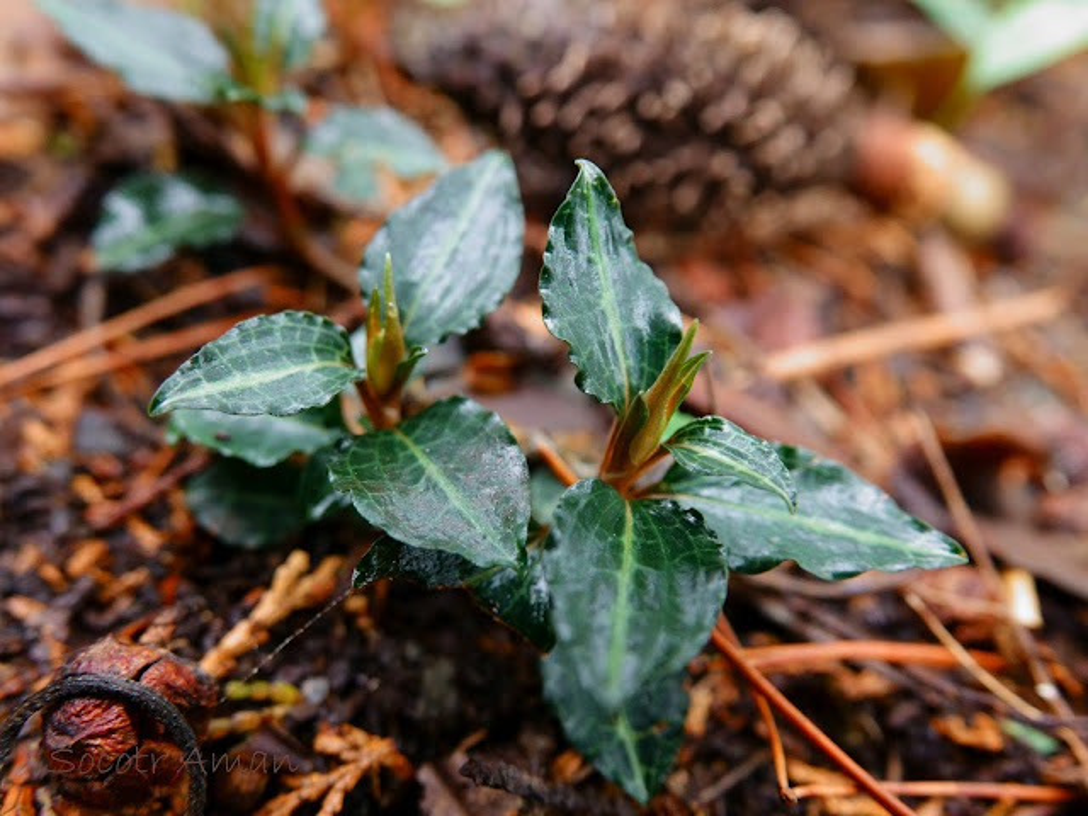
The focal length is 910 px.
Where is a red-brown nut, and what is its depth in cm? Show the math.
Location: (123, 731)
Endpoints: (72, 799), (175, 657)
Size in the image = √((175 − 72)² + (799 − 657)²) = 175 px
Real size ≈ 1.3 cm
Depth = focal length × real size / size in the image = 910 × 1.3 / 175 = 6.8 cm
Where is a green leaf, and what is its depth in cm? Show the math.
Location: (818, 522)
Endpoints: (655, 492), (961, 549)
Size in the image = √((961 − 655)² + (549 − 492)²) = 311 px
Real size ≈ 2.4 cm
Depth = focal length × real size / size in the image = 910 × 2.4 / 311 = 7.0 cm
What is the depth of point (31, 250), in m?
0.104
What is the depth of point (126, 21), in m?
0.100
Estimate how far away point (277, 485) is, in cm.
8.3
